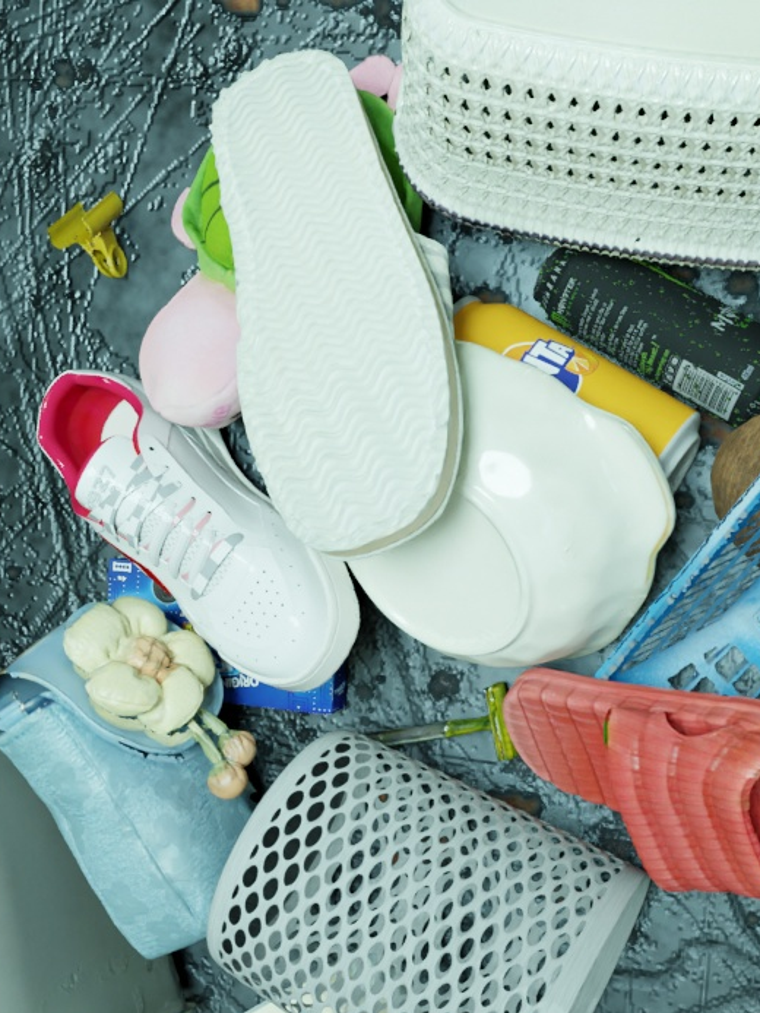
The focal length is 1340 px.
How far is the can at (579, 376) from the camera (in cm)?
70.2
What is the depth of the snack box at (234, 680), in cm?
79.5
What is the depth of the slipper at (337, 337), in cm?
65.0
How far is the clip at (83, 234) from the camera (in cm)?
80.1
